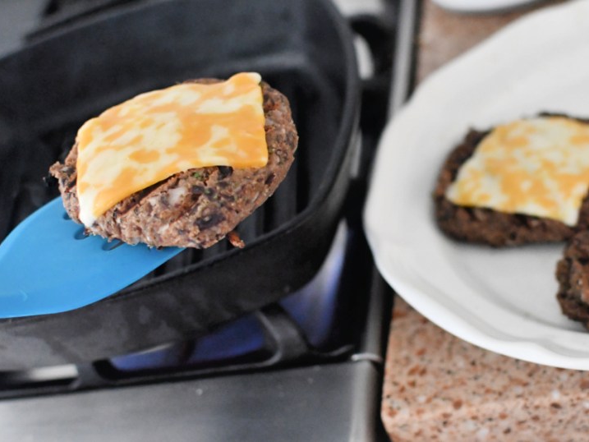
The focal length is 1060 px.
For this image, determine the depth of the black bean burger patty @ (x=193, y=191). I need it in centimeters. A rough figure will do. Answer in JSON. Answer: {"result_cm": 42}
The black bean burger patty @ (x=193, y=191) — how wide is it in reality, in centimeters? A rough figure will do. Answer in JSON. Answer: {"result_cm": 9}
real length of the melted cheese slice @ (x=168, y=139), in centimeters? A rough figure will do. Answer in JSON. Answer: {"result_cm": 8}
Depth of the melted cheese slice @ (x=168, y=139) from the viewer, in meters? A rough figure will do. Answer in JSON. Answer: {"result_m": 0.42}
